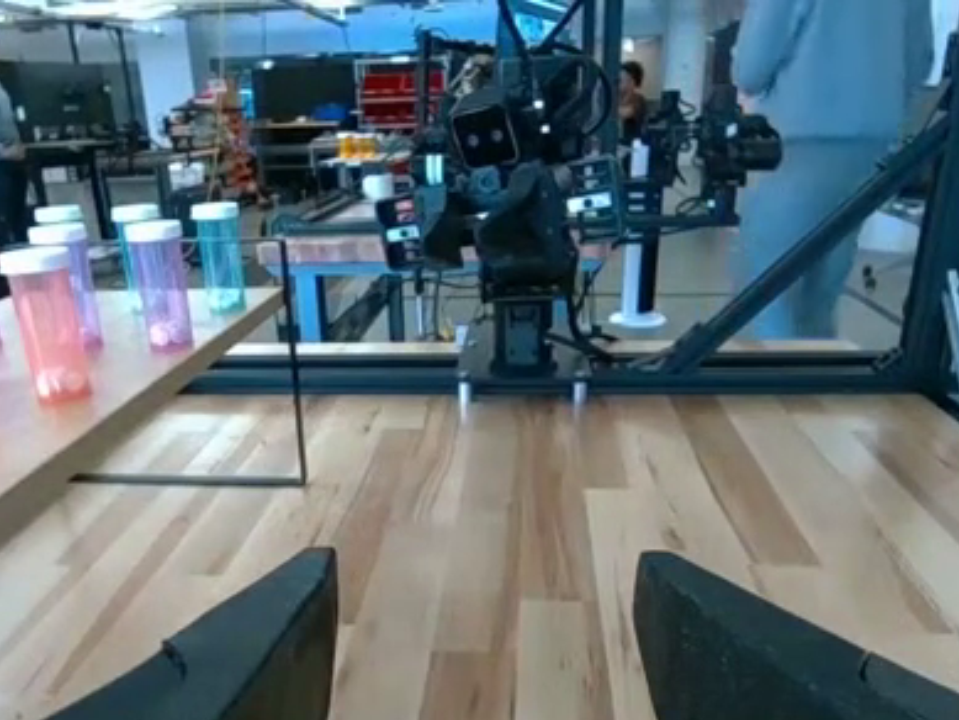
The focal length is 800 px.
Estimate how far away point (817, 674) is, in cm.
7.1
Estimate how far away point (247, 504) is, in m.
0.580
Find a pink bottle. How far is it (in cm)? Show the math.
Position in the image: (33, 267)
Endpoints: (30, 247), (59, 400)
Size in the image = sqrt((59 - 30)^2 + (400 - 247)^2) = 156 px
True size: about 6.4 cm
Depth = focal length * true size / size in the image = 800 * 6.4 / 156 = 32.8 cm
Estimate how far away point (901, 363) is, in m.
0.720
